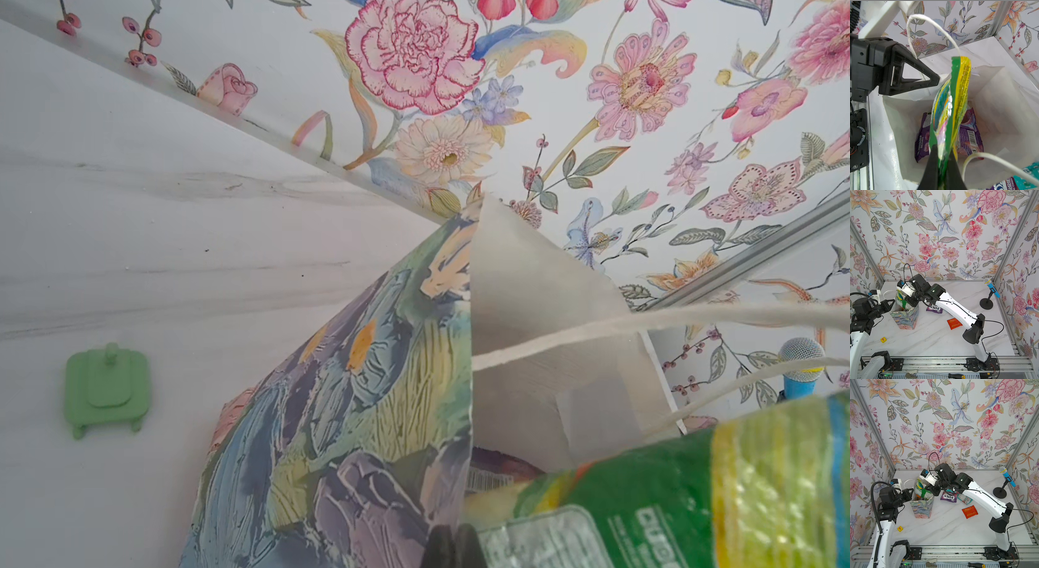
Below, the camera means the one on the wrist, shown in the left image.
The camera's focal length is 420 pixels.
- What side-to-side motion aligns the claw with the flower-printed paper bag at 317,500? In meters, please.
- 0.042 meters to the left.
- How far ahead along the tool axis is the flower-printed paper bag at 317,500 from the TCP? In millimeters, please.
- 31 millimeters.
